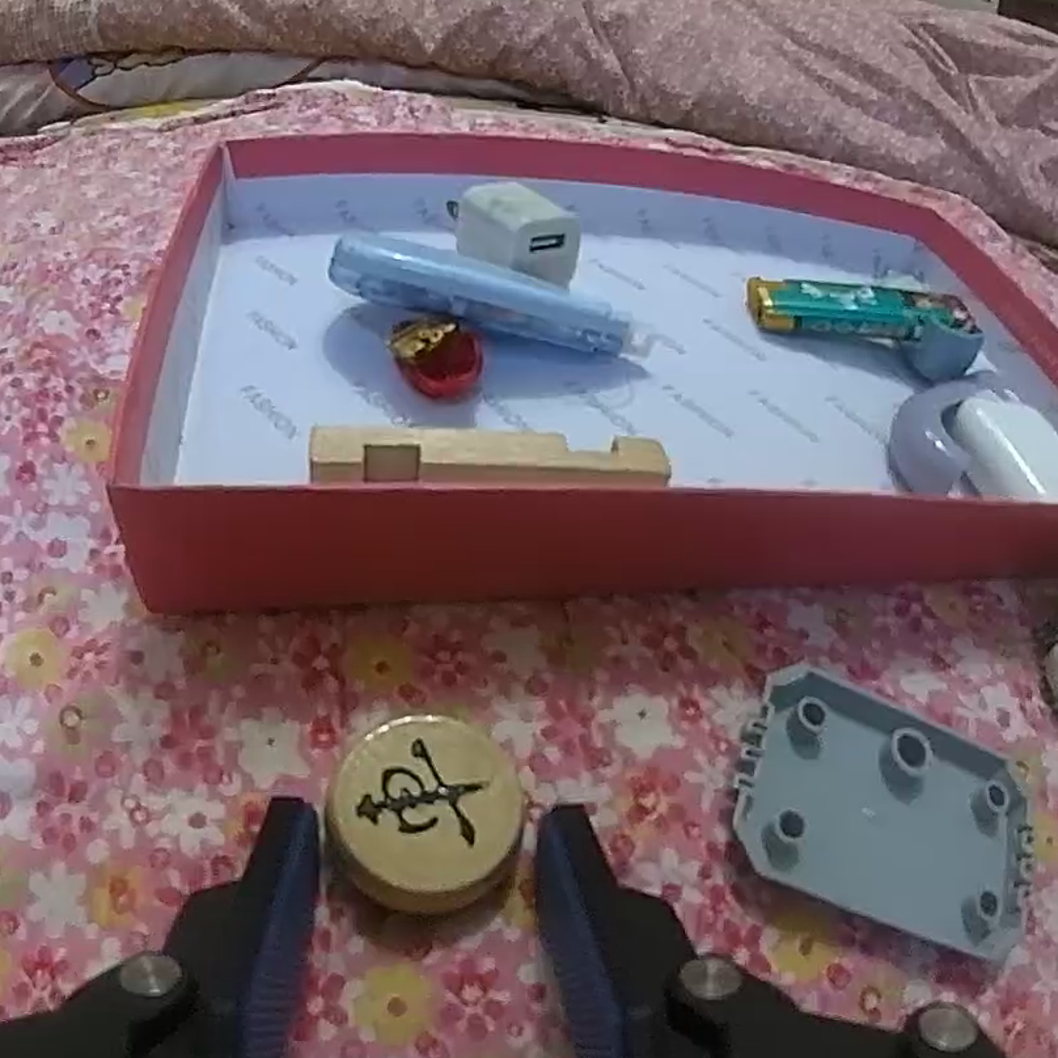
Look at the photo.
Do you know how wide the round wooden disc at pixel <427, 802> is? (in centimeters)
2.9
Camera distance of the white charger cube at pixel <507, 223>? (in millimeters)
204
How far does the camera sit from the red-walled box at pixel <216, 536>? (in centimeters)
13.1
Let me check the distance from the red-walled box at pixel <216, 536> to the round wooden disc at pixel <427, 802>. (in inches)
2.2
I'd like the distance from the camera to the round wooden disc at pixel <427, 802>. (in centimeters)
11.7
